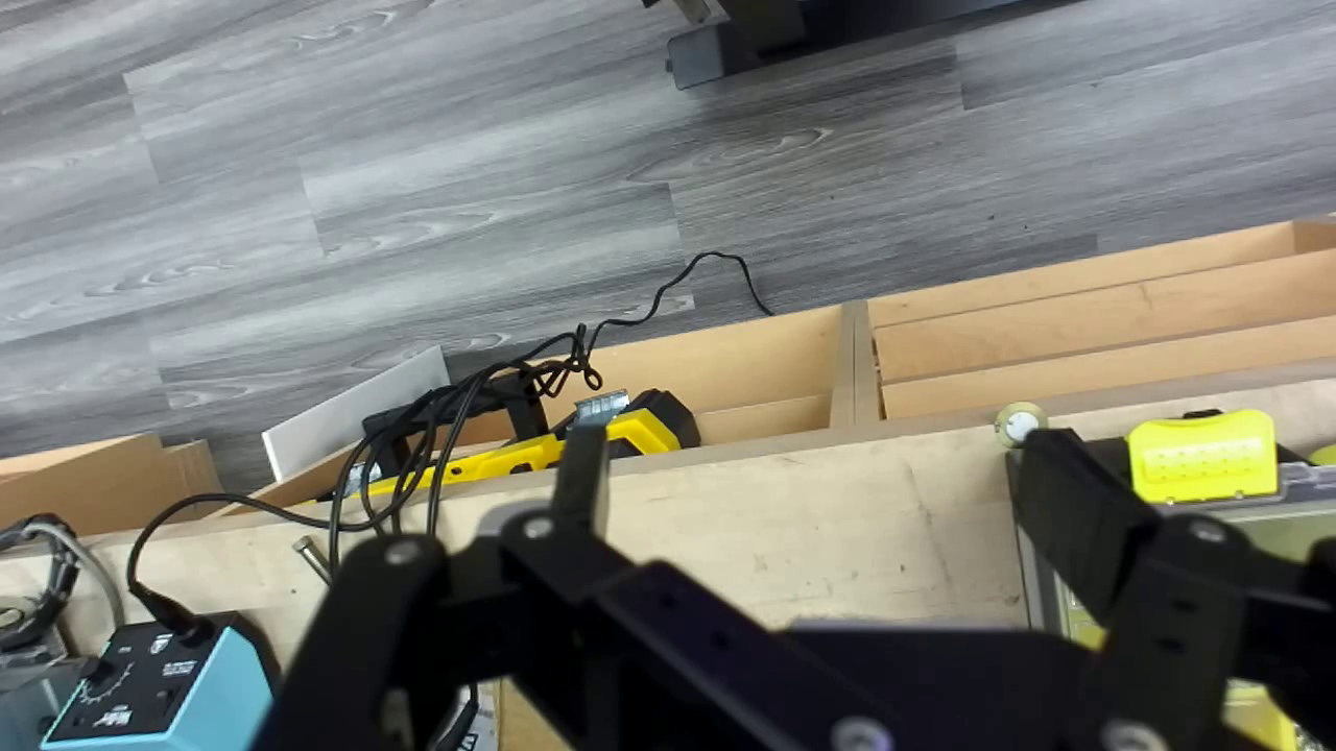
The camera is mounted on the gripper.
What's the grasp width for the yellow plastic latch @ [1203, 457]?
3.3 centimetres
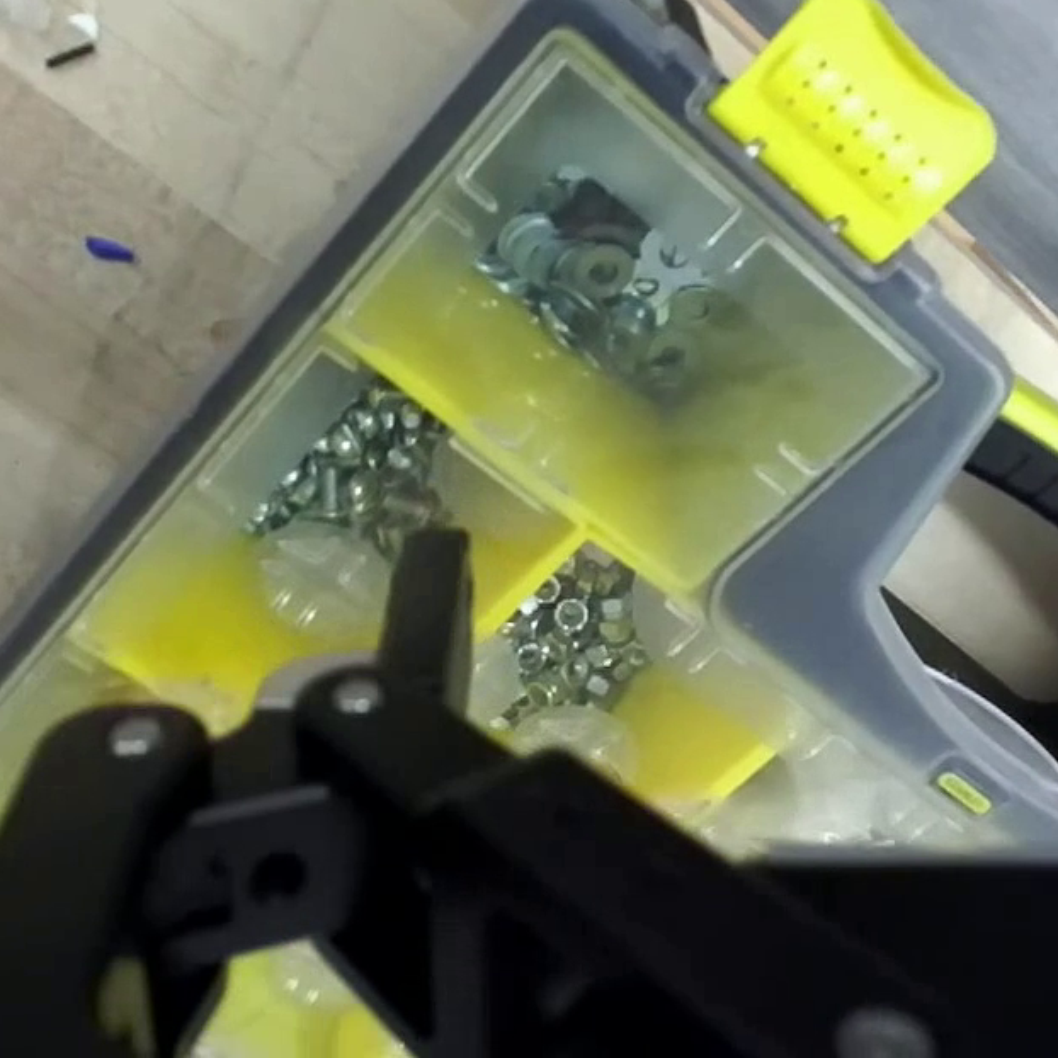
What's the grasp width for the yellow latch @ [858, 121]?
4.7 centimetres
